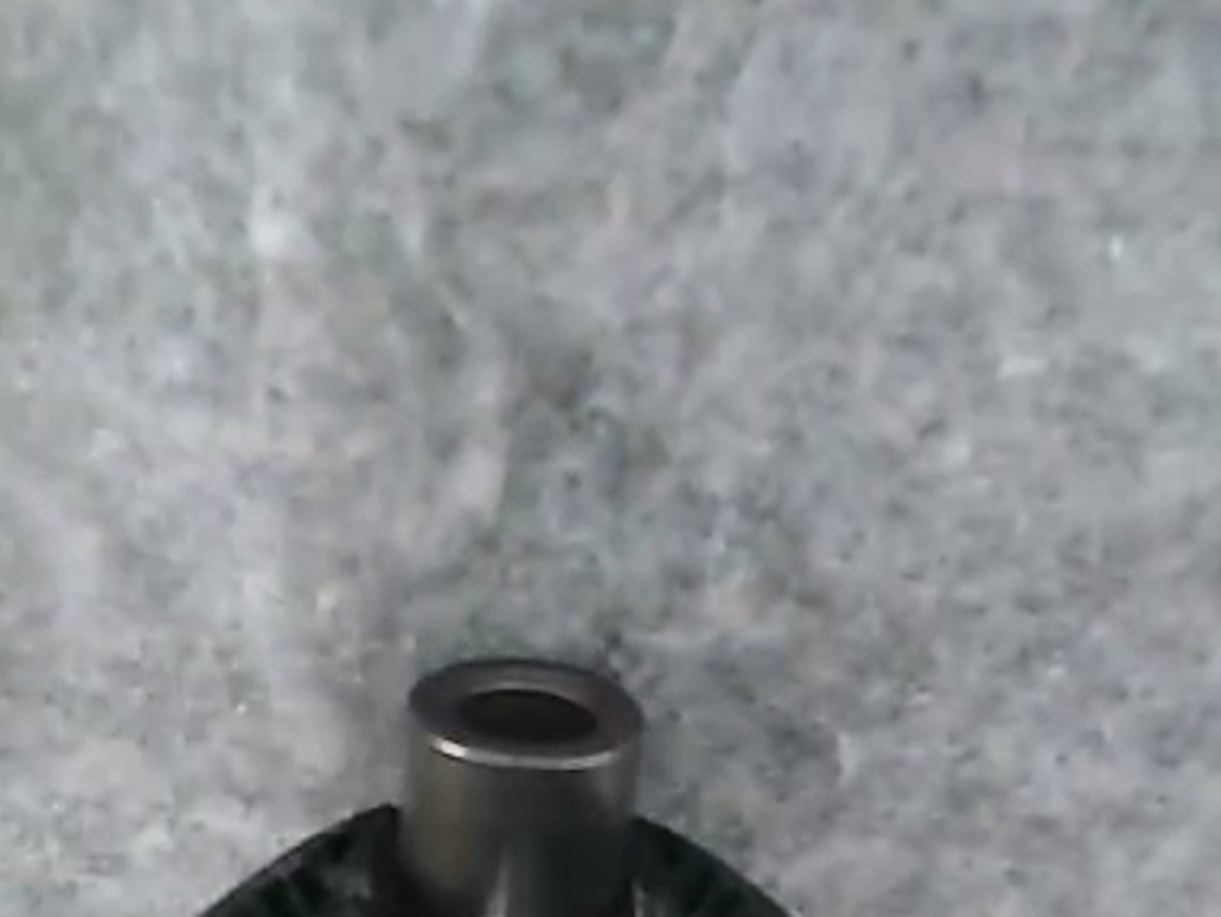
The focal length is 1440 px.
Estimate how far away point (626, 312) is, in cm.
11.0
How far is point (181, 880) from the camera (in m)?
0.132
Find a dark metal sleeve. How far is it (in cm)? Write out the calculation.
Location: (517, 819)
Opposite edges: (409, 890), (617, 906)
Size in the image = sqrt((617 - 409)^2 + (906 - 890)^2) = 209 px
Actual size: about 1.6 cm
Distance from the camera = focal length * actual size / size in the image = 1440 * 1.6 / 209 = 11.0 cm
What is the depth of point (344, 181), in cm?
10.7
